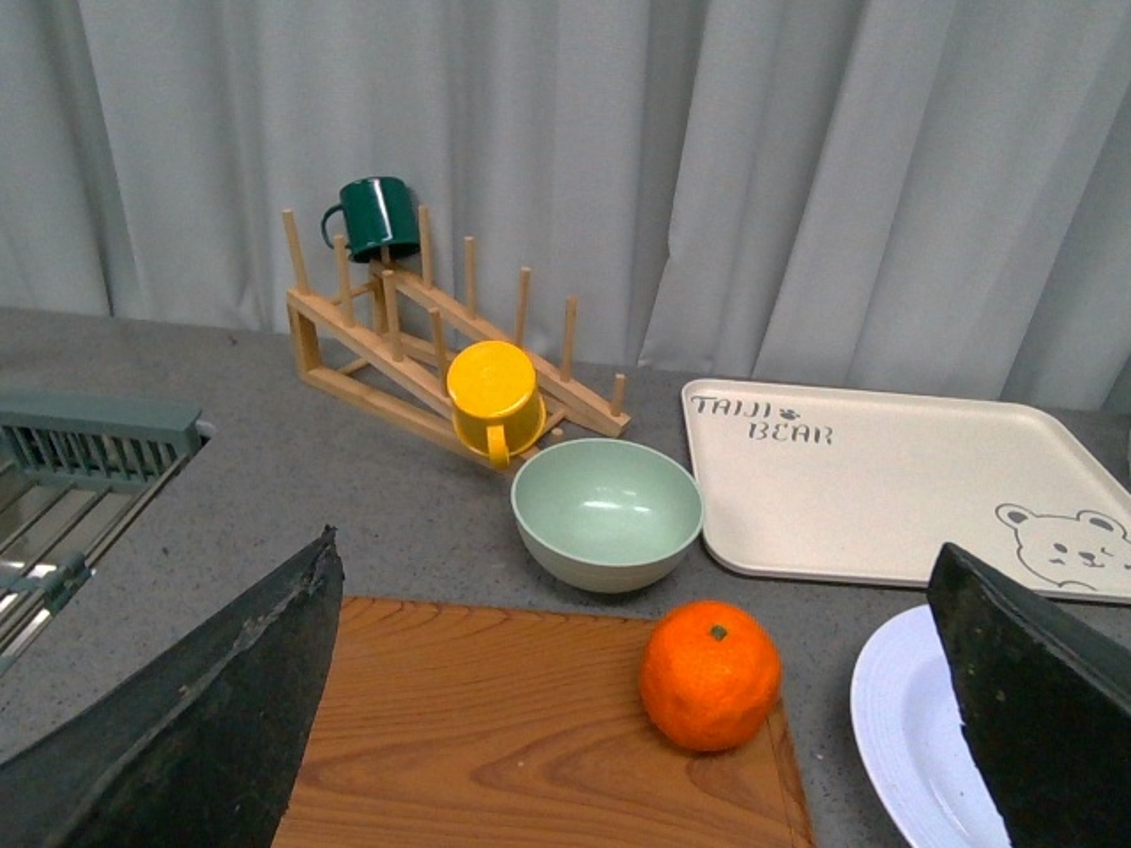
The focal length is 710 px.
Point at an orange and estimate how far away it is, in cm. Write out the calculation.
Pixel: (707, 675)
Edges: (710, 601), (710, 753)
Size in the image = 753 - 601 = 152 px
Actual size: about 7.8 cm
Depth = focal length * actual size / size in the image = 710 * 7.8 / 152 = 36.4 cm
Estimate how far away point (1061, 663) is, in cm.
7.5
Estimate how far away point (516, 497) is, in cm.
49.6
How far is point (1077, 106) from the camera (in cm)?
59.5
